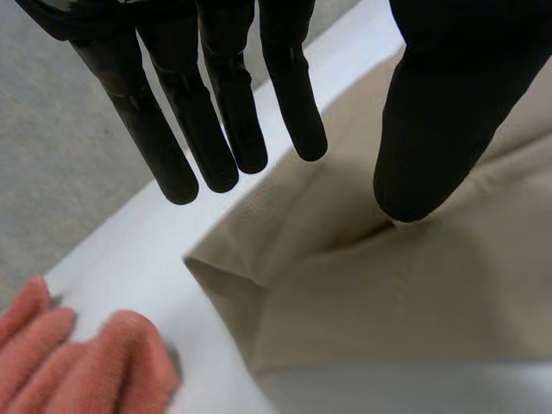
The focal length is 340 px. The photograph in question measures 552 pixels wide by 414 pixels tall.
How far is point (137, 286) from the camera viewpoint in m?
0.288

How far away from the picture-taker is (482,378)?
104mm

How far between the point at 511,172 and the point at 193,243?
8.94 inches

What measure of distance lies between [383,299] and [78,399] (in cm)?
14.5

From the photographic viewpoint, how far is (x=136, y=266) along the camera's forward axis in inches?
12.68

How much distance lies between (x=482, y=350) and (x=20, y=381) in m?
0.275

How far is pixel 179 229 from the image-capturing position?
0.327 m

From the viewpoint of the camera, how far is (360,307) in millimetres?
148

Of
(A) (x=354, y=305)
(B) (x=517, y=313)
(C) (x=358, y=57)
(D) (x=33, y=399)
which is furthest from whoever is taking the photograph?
(C) (x=358, y=57)

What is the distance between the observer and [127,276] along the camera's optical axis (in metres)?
0.317

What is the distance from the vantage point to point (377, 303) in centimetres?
14.5

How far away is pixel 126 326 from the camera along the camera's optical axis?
169 millimetres

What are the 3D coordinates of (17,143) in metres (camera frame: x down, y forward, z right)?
(-0.093, 0.472, -0.365)

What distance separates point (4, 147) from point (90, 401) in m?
0.463

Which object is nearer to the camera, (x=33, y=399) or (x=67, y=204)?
(x=33, y=399)

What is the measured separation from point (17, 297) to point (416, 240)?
0.376m

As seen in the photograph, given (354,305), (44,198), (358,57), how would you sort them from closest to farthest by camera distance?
(354,305)
(358,57)
(44,198)

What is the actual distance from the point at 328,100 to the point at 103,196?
1.281 feet

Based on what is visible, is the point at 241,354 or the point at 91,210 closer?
the point at 241,354

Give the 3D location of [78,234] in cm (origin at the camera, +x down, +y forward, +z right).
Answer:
(3.9, 53.4, -31.5)

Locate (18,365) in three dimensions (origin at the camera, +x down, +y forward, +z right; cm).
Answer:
(10.9, 23.6, -18.1)

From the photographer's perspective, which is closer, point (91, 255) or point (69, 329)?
point (69, 329)

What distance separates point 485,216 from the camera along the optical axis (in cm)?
14.5
